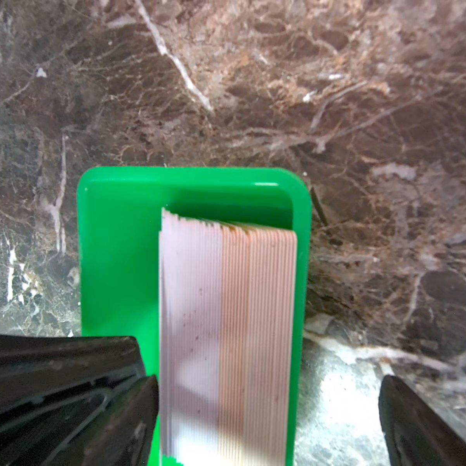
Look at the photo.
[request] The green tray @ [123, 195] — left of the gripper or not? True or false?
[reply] true
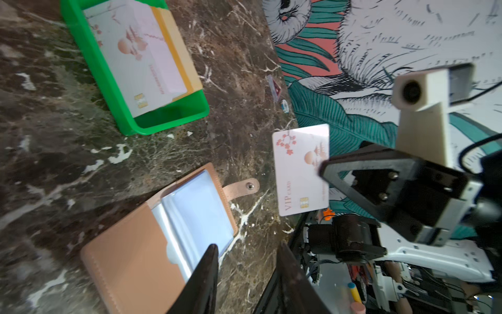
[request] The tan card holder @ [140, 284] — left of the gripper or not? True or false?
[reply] true
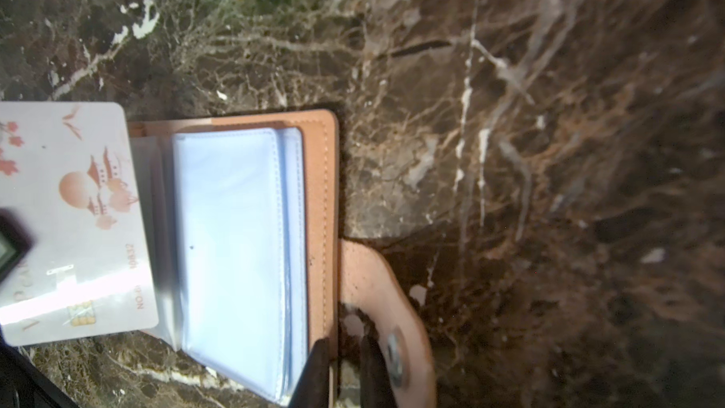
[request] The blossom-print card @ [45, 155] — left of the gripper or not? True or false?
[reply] true
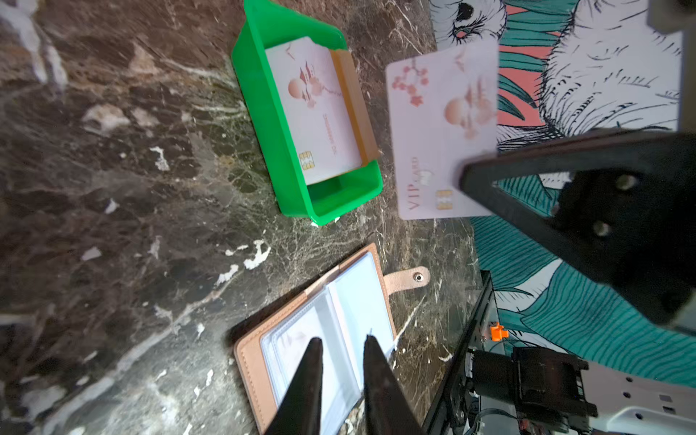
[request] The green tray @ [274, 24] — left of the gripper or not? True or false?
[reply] true
